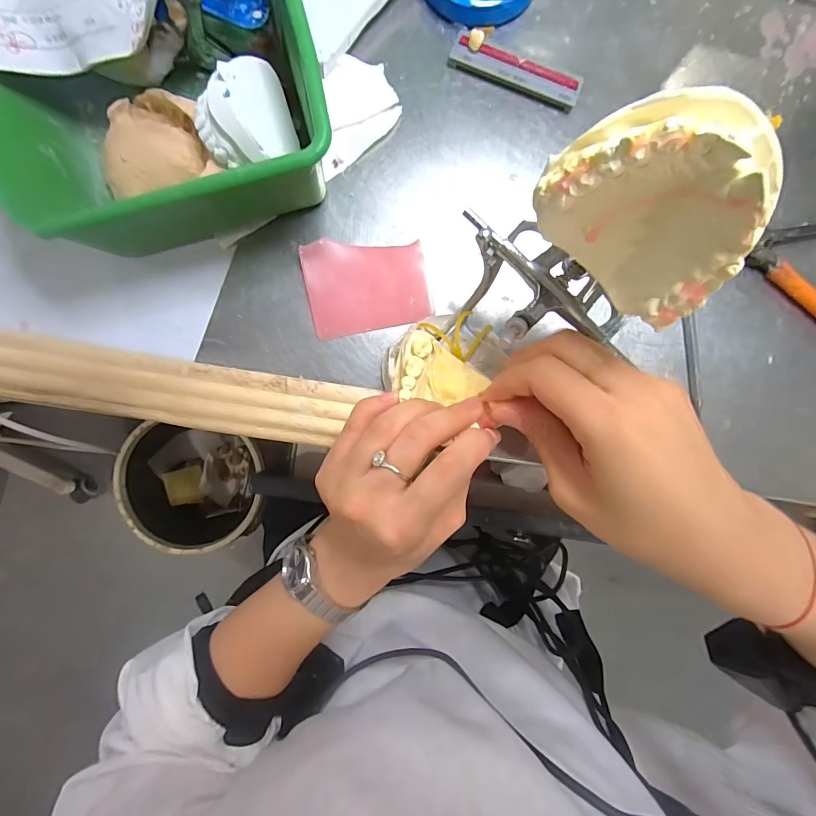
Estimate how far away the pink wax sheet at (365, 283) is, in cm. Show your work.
Endpoints: (305, 289), (428, 289)
Actual size ≈ 7.5 cm
Apparent size = 428 - 305 = 123 px
Focal length ≈ 410 px
Depth = focal length × actual size / apparent size = 410 × 7.5 / 123 = 25.0 cm
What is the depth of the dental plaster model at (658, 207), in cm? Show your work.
Endpoints: (584, 269), (760, 109)
Actual size ≈ 7.6 cm
Apparent size = √((760 - 584)² + (269 - 109)²) = 238 px
Depth = focal length × actual size / apparent size = 410 × 7.6 / 238 = 13.1 cm
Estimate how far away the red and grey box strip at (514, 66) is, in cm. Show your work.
Endpoints: (453, 45), (577, 98)
Actual size ≈ 8.4 cm
Apparent size = √((577 - 453)² + (98 - 45)²) = 135 px
Depth = focal length × actual size / apparent size = 410 × 8.4 / 135 = 25.5 cm
